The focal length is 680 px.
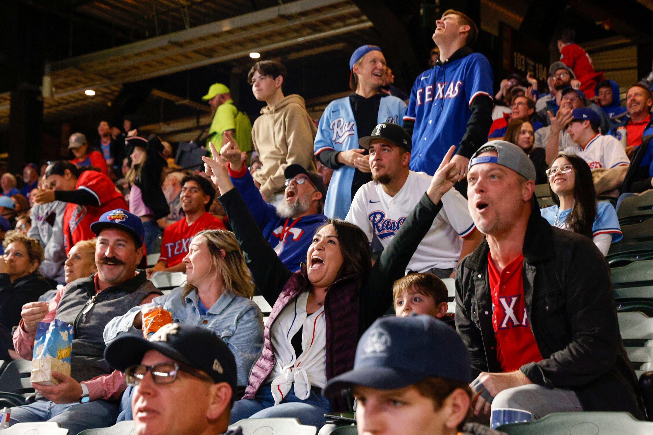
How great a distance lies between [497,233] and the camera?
249 cm

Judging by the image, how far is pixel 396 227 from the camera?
3.76 metres

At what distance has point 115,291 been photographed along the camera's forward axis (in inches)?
144

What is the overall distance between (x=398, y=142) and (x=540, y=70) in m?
7.95

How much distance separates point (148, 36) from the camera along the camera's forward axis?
13172 mm

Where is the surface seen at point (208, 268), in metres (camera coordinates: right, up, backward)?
(-0.59, -0.26, -3.39)

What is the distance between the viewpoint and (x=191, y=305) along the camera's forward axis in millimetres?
3383

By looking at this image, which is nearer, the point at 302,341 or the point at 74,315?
the point at 302,341

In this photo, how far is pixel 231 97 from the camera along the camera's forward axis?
539 inches

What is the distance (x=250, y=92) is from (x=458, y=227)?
445 inches

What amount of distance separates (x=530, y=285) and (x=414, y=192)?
1470 millimetres

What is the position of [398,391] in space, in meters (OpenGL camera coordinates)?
(0.15, -0.36, -1.40)

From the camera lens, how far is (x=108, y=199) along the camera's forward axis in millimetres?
5590

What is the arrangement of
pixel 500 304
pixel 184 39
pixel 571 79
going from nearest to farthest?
pixel 500 304 → pixel 571 79 → pixel 184 39

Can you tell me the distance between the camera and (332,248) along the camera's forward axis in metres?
3.06

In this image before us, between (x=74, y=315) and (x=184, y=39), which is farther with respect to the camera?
(x=184, y=39)

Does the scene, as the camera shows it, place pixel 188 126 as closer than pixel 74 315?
No

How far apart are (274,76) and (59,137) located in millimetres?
11803

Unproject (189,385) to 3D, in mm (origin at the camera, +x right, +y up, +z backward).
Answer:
(-348, -426, -1714)

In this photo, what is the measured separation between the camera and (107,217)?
12.5 ft

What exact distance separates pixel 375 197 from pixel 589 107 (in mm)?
3641

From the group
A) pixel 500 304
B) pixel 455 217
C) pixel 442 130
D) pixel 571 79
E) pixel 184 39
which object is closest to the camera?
pixel 500 304

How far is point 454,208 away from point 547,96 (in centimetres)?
540
